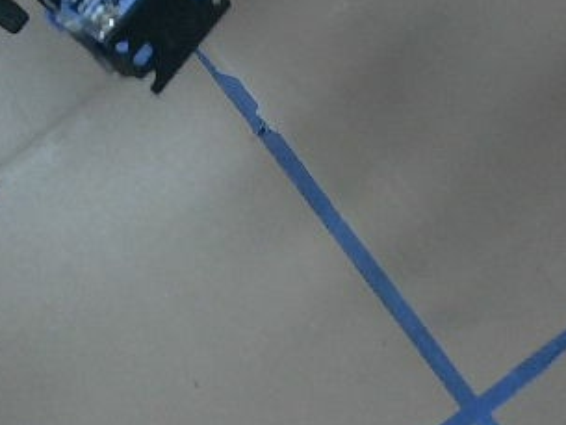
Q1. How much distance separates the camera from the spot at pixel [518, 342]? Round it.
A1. 0.45 m

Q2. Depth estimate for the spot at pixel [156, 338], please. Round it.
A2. 0.46 m

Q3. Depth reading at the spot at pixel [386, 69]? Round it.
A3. 0.45 m

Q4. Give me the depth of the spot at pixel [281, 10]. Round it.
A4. 0.45 m

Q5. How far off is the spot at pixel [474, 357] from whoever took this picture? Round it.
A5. 0.45 m

